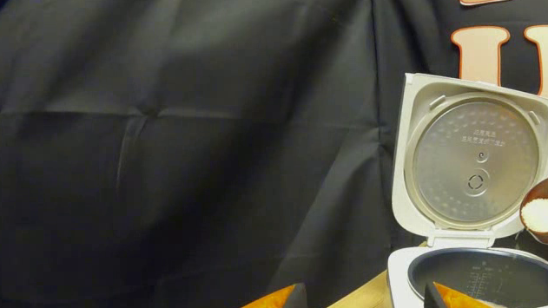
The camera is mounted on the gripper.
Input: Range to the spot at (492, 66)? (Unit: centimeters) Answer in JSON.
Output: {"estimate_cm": 52.9}
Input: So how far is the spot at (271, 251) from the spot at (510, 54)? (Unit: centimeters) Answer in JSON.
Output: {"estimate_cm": 87.5}
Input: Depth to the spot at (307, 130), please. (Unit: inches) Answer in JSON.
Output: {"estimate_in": 29.0}
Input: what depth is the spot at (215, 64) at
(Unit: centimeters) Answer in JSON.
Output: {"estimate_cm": 58.5}
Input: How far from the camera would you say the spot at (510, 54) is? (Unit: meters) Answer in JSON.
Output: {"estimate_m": 0.483}
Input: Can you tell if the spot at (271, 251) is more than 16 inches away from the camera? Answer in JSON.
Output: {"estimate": true}
